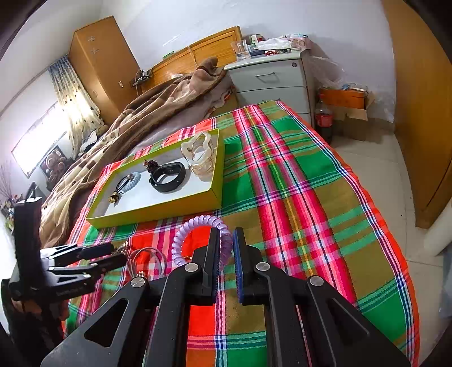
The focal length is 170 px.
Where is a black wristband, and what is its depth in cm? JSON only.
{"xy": [170, 168], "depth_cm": 29.0}
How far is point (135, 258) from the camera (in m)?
0.195
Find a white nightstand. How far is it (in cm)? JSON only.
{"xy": [281, 77], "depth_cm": 65.9}
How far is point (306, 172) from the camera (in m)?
0.194
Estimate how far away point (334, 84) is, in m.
0.720
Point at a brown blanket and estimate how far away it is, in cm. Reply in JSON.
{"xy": [175, 94], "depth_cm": 100.4}
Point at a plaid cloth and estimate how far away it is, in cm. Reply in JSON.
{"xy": [300, 205], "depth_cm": 17.0}
